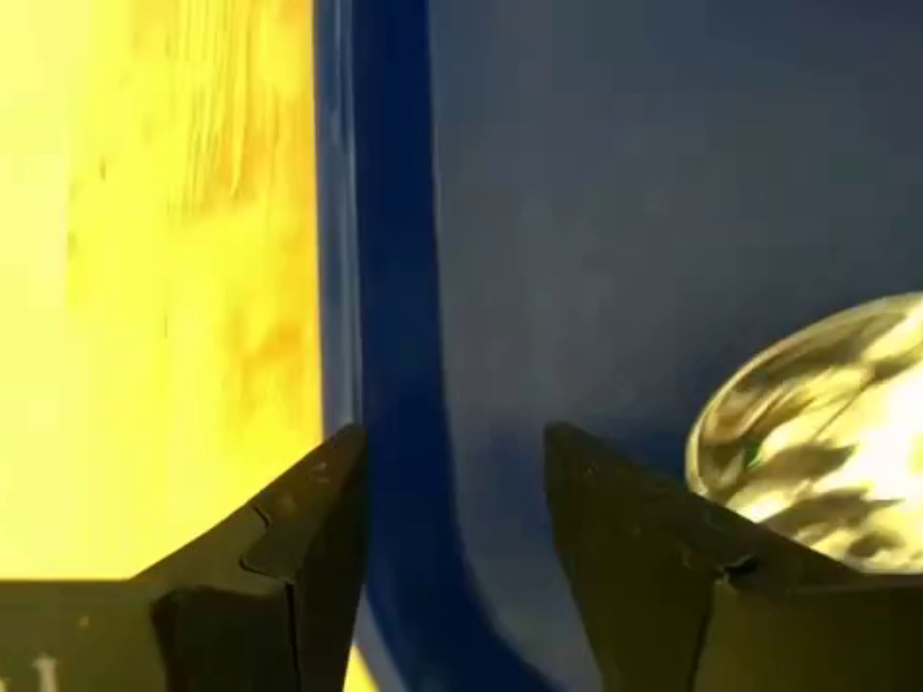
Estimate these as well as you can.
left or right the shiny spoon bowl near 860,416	Right.
